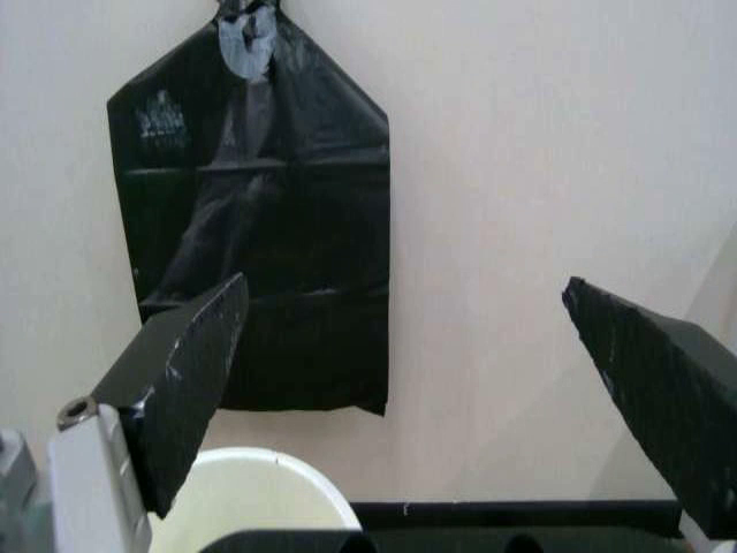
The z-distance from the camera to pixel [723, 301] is 504 millimetres.
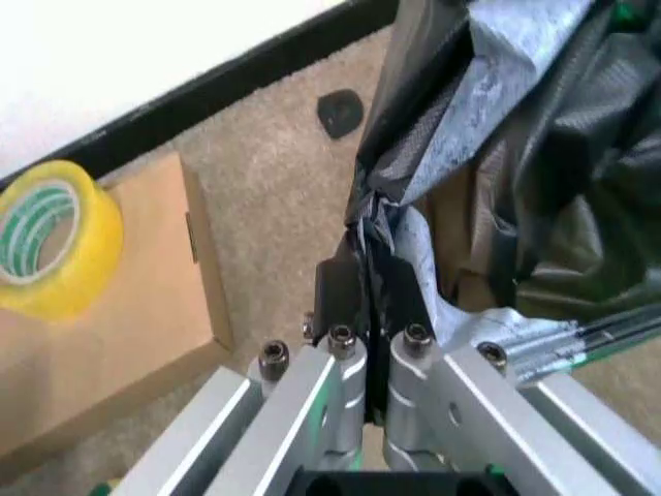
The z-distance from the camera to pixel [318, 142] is 452 millimetres.
